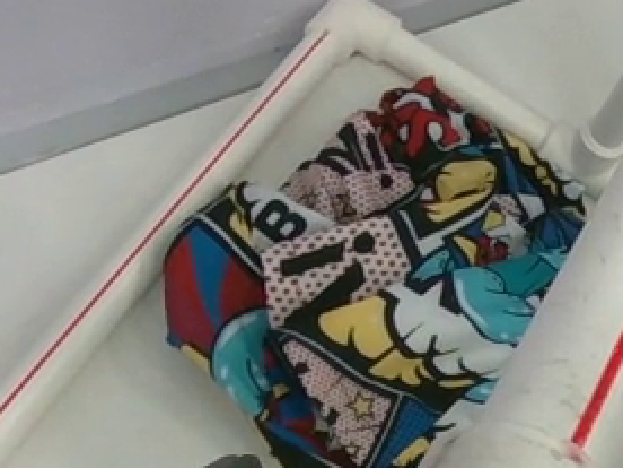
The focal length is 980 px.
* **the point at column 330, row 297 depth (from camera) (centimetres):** 53
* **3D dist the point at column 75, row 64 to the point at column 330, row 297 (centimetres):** 21
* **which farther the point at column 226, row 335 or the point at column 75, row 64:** point at column 75, row 64
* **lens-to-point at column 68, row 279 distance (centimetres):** 58
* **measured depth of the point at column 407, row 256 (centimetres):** 55
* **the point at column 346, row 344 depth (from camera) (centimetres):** 51
